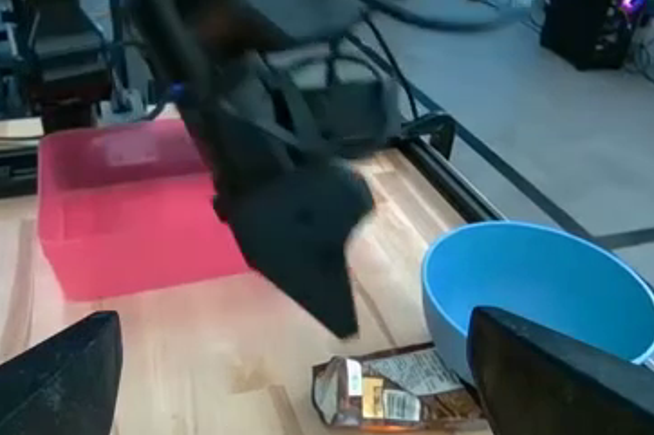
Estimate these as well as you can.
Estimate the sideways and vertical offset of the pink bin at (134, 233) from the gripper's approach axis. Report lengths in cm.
Left 10.2 centimetres; down 9.7 centimetres

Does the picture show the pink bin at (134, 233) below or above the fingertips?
Above

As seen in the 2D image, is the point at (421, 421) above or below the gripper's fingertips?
Below

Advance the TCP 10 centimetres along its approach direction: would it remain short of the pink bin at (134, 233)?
Yes

